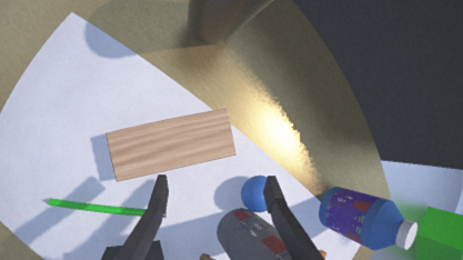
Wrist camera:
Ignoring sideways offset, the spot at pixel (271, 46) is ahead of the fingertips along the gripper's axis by 16.3 centimetres.
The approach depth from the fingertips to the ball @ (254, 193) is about 3.0 centimetres.
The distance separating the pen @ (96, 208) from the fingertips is 13.4 centimetres.
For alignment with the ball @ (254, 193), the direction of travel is right.
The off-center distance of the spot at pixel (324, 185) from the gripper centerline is 15.8 centimetres right.
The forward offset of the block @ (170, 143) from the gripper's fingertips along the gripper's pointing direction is 5.3 centimetres.
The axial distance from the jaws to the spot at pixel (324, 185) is 7.6 centimetres.
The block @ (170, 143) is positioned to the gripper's left.
